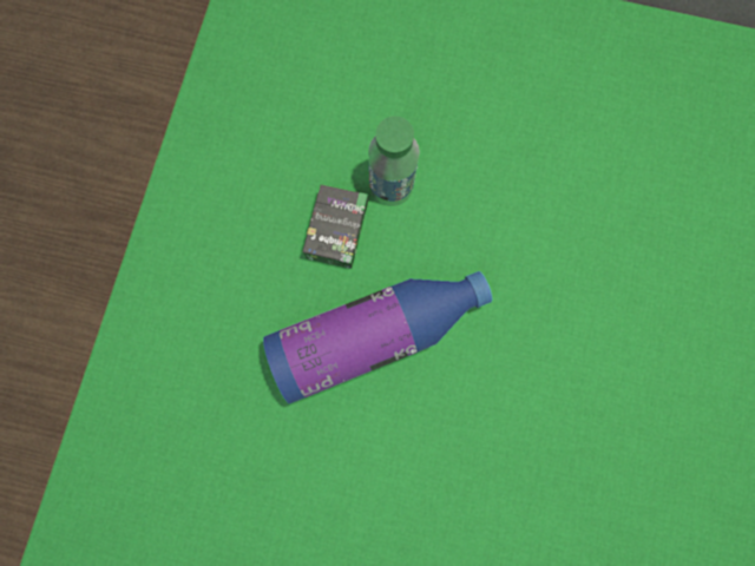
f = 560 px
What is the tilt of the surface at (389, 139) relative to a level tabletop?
0°

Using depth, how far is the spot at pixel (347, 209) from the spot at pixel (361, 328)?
12 centimetres

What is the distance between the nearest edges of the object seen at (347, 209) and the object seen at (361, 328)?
3 centimetres

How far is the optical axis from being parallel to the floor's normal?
11°

